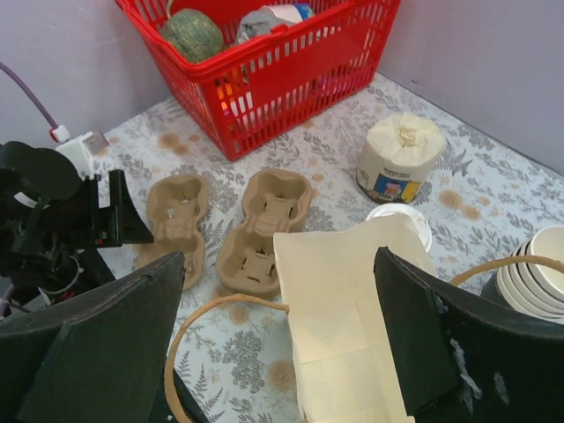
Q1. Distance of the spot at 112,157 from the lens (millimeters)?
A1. Estimated at 705 mm.

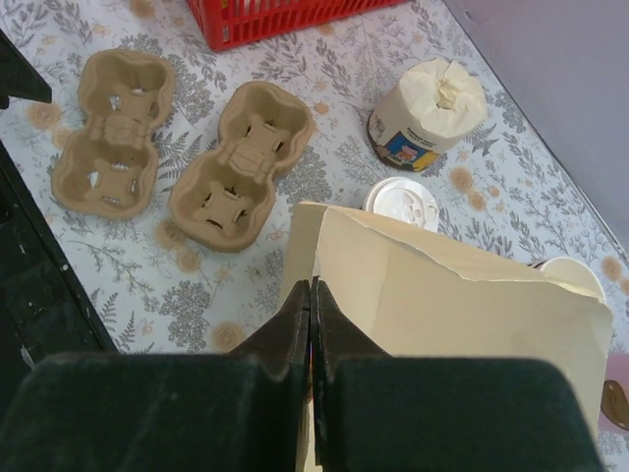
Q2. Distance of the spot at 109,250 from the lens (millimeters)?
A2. Estimated at 455 mm.

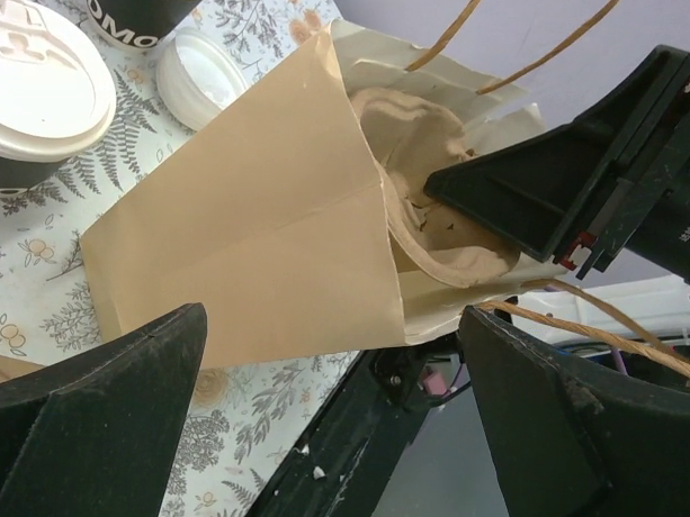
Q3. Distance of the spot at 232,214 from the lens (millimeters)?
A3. Estimated at 194 mm.

